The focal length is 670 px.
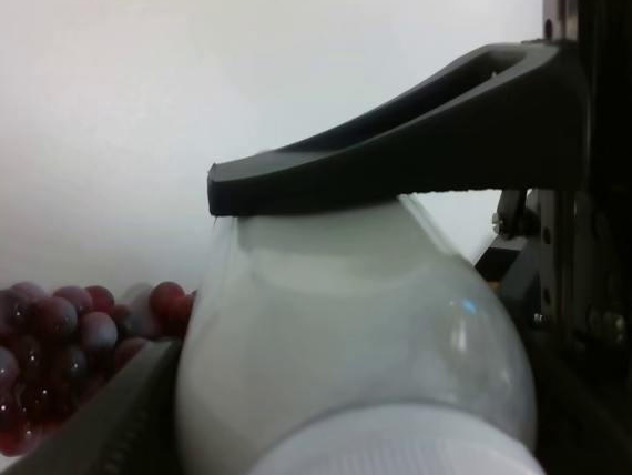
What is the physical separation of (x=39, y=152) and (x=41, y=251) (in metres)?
0.044

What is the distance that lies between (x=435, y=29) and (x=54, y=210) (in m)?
0.317

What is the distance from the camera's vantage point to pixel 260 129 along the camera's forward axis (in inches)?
15.53

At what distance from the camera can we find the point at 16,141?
0.989 ft

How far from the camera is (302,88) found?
0.415 meters

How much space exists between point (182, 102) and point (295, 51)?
8.8cm

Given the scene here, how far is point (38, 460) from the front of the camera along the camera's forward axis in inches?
3.34

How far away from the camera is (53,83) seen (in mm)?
310

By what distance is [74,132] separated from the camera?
319 millimetres

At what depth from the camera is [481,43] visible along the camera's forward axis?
551 millimetres

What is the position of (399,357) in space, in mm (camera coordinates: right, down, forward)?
(11, 16, 88)

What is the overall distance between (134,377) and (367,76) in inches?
15.03

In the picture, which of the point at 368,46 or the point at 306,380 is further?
the point at 368,46

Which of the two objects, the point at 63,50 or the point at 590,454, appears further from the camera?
the point at 63,50

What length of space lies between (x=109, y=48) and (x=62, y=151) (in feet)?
0.181

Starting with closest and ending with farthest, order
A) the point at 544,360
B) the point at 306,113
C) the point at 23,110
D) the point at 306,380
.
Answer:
the point at 306,380 < the point at 544,360 < the point at 23,110 < the point at 306,113

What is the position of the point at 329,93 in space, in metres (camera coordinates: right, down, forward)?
(0.009, -0.092, 0.432)

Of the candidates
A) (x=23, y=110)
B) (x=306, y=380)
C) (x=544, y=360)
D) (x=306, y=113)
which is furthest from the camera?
(x=306, y=113)

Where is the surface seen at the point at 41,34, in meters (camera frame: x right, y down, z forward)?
(-0.122, -0.090, 0.305)

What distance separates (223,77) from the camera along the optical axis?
0.374 meters

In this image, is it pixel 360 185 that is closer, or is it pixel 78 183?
pixel 360 185

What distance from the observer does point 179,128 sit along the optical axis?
0.357 m

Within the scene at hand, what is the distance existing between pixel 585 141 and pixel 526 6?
1.778ft
